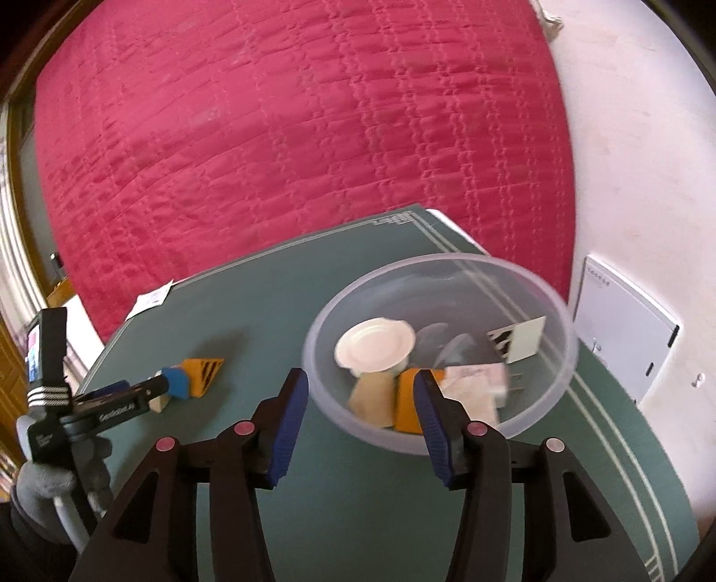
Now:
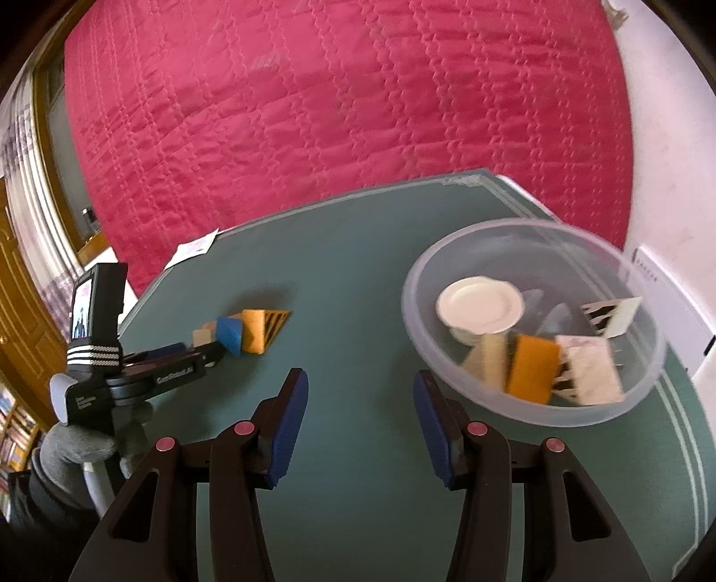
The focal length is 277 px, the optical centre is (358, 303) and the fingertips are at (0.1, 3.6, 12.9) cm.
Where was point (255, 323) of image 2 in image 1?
[195, 371]
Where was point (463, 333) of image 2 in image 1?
[355, 372]
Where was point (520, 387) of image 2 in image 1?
[406, 421]
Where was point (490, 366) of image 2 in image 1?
[370, 402]
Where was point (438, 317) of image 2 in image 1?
[335, 360]
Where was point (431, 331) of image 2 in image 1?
[325, 373]
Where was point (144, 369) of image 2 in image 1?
[90, 406]
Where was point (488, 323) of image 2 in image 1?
[379, 362]
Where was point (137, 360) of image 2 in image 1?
[86, 399]
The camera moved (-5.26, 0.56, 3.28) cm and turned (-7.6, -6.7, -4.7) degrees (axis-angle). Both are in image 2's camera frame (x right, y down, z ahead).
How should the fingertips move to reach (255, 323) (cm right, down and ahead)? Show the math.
Match in image 1: (195, 371)
Lens distortion: too large to triangulate
Depth ≈ 24.7 cm
Right of the camera ≈ -9.6 cm
Down from the camera ≈ 1.9 cm
From the fingertips = (right, down, depth) − fingertips = (-9.6, 1.9, 24.7) − (0.1, 3.6, 12.9) = (-9.7, -1.7, 11.8) cm
Between the fingers? no
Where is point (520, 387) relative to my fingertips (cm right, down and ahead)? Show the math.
Match in image 1: (406, 421)
Lens distortion: too large to triangulate
Depth ≈ 14.5 cm
Right of the camera ≈ 10.1 cm
Down from the camera ≈ 5.3 cm
From the fingertips = (right, down, depth) − fingertips = (10.1, 5.3, 14.5) − (0.1, 3.6, 12.9) = (10.0, 1.7, 1.6) cm
Between the fingers? no
